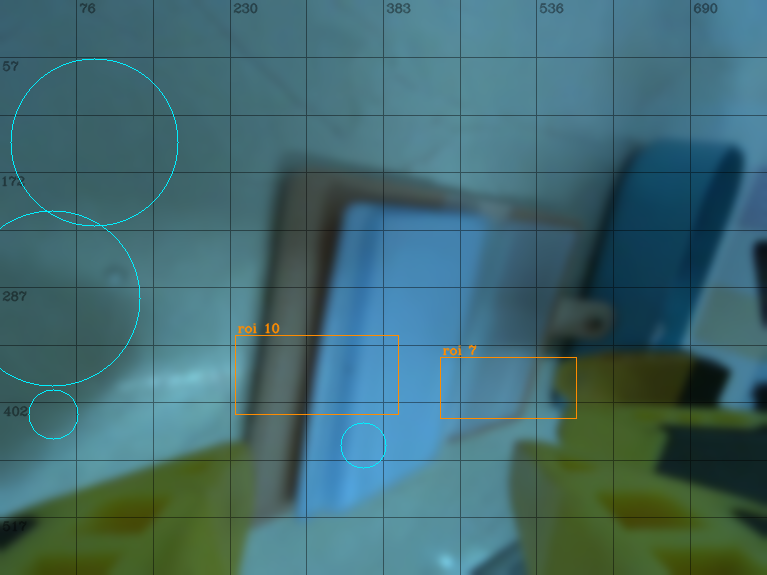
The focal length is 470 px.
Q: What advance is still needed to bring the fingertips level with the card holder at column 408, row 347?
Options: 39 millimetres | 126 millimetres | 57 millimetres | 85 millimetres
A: 57 millimetres
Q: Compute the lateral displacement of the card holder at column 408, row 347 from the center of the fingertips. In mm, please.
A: Right: 9 millimetres
